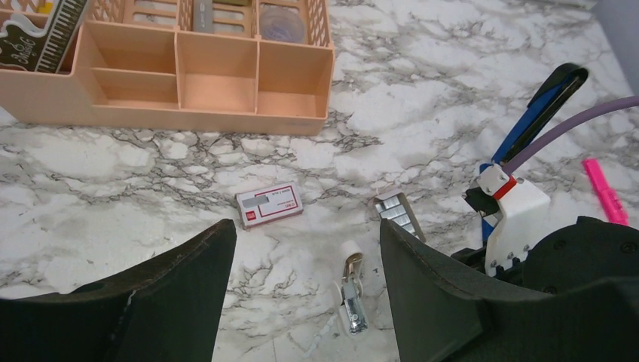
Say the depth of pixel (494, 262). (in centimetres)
approximately 25.2 cm
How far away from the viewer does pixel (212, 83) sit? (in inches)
approximately 14.9 in
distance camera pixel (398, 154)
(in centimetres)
approximately 44.2 cm
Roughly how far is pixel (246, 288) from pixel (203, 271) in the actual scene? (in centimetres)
approximately 24.8 cm
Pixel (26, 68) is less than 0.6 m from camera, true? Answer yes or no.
yes
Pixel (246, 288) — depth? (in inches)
approximately 13.3 in
